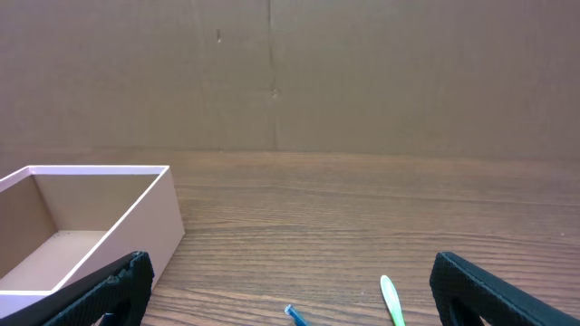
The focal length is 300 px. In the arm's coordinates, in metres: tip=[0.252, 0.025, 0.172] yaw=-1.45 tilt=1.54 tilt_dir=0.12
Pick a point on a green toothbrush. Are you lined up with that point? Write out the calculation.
Green toothbrush: at (387, 288)
Spot straight below the gripper: below the picture
Offset right in the picture ≈ 0.099 m
Offset up in the picture ≈ 0.145 m
Picture right, in the arm's axes = (cos(yaw), sin(yaw)) = (cos(-1.45), sin(-1.45)) = (0.121, -0.993)
Picture up, in the arm's axes = (-sin(yaw), cos(yaw)) = (0.993, 0.121)
Move = offset right * picture right + offset up * picture up = 0.099 * (0.121, -0.993) + 0.145 * (0.993, 0.121) = (0.156, -0.081) m
Goal = tip + move = (0.252, 0.025) + (0.156, -0.081) = (0.408, -0.056) m
Distance to move = sqrt(0.156^2 + (-0.081)^2) = 0.176 m
Lined up (within 0.02 m)? 0.176 >= 0.02, so no
